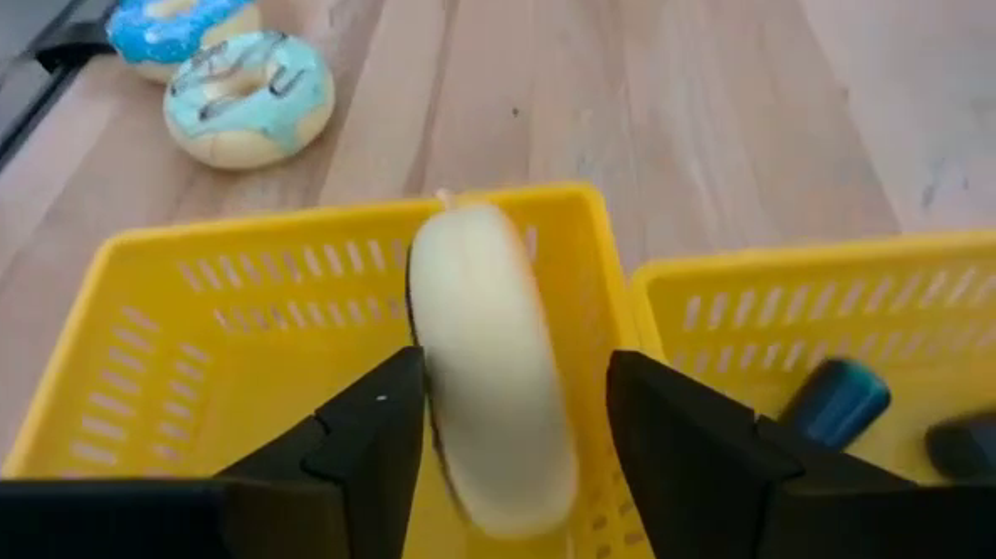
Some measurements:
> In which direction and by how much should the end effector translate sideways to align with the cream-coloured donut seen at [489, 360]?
left by 0.5 cm
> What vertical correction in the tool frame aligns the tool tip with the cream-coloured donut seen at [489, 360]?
up by 0.4 cm
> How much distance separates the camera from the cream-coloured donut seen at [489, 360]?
roughly 10.4 cm
